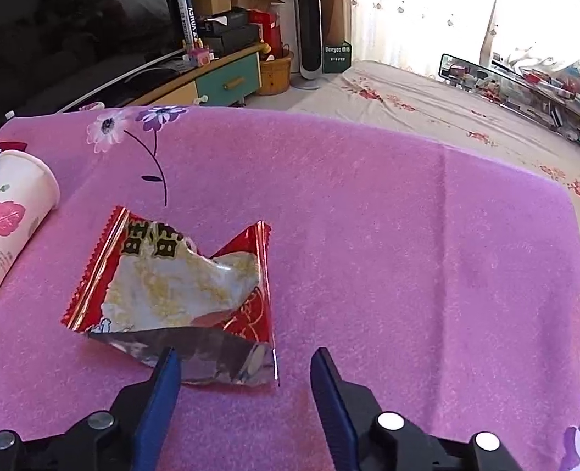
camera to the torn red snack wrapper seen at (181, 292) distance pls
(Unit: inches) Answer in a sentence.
The z-distance from the camera to the torn red snack wrapper seen at (181, 292) is 5.2 inches.

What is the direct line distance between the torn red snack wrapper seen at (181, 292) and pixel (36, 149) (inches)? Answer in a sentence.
The direct distance between the torn red snack wrapper seen at (181, 292) and pixel (36, 149) works out to 12.1 inches.

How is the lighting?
Bright, with daylight in the background.

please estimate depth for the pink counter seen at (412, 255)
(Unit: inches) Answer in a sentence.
Measured from the camera, the pink counter seen at (412, 255) is 7.1 inches away.

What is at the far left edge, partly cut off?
It is a white, rounded object with pink markings, possibly a cup or roll.

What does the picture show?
A gripper's dark fingers reach over a purple surface with a flower design and an opened wrapper on it, with household furniture and other items in the background.

